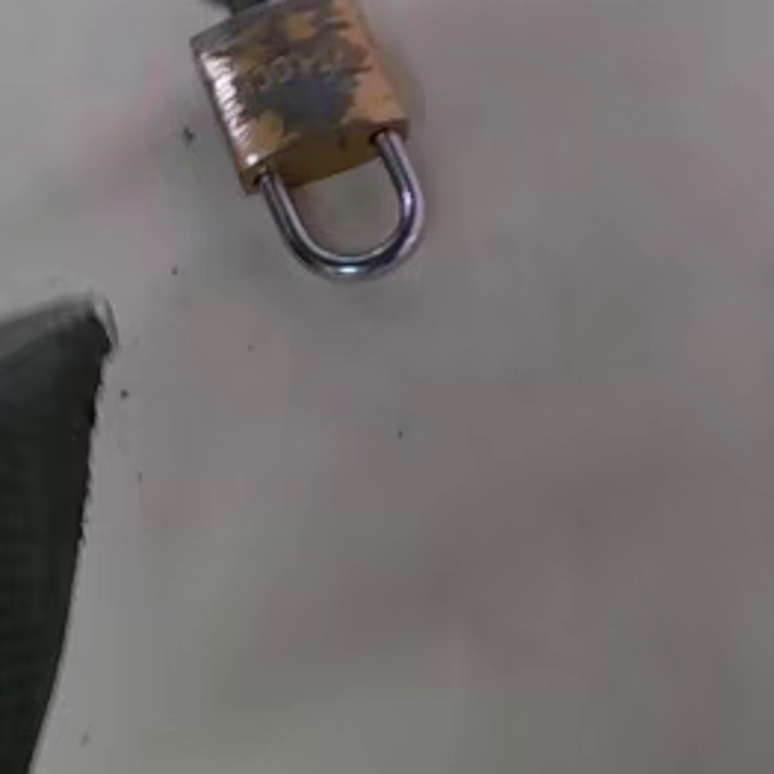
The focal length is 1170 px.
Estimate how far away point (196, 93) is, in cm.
15.8
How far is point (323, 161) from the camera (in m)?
0.149
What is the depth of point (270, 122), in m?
0.147
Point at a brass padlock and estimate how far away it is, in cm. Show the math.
Pixel: (302, 96)
Edge pixels: (225, 131), (382, 71)
Apparent size = √((382 − 225)² + (131 − 71)²) = 168 px
Actual size ≈ 2.1 cm
Distance = focal length × actual size / apparent size = 1170 × 2.1 / 168 = 14.6 cm
